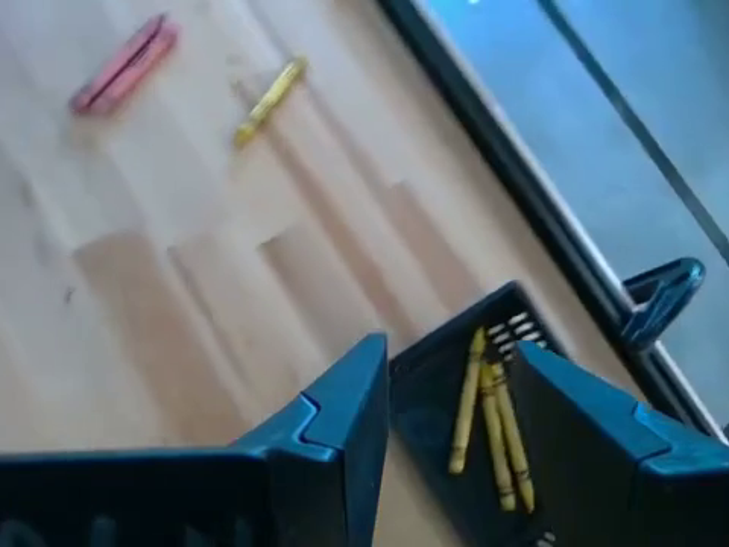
**Looking at the image, how far left or right of the fingertips is the lone yellow crayon? [inches]**
Left by 4.4 in

**Tell me how to nudge the arm so it's aiming right at the black tray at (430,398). [inches]**
Left by 0.1 in, down by 5.1 in

**To center the gripper's aim on the lone yellow crayon, which vertical direction in the camera picture?**
Up

**How far ahead, along the approach direction, is the lone yellow crayon from the gripper fingers? [inches]**
About 10.5 in

**What forward distance along the approach axis separates the fingertips from the black tray? [inches]**
About 6.7 in

